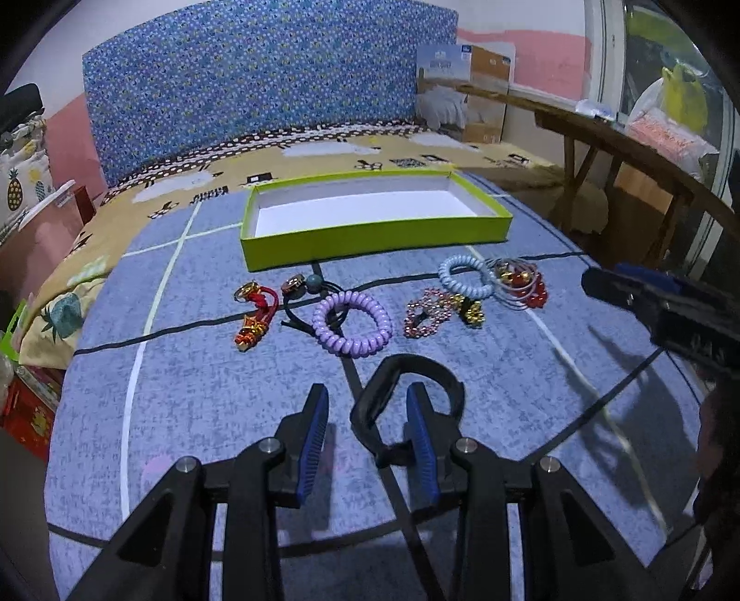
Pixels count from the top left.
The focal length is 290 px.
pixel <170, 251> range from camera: 10.7 inches
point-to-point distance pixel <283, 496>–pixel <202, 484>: 1.0 inches
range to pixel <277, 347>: 7.1 inches
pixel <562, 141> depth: 34.2 inches
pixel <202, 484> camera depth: 2.4 inches
